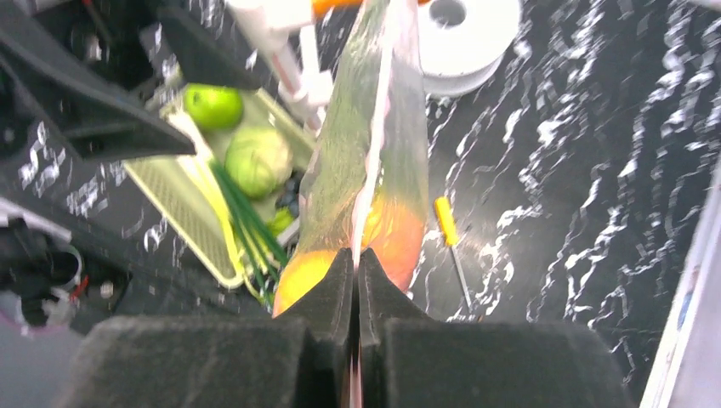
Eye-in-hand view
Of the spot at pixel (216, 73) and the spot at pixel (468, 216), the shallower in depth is the spot at pixel (216, 73).
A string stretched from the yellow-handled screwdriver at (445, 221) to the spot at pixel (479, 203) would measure 6.2cm.
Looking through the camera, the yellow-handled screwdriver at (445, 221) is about 52.5cm away.
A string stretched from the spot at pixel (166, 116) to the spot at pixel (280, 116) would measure 18.9cm.
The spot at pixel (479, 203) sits 54.0cm from the camera.
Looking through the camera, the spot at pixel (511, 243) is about 52.6cm away.
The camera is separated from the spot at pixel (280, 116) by 50.4cm.
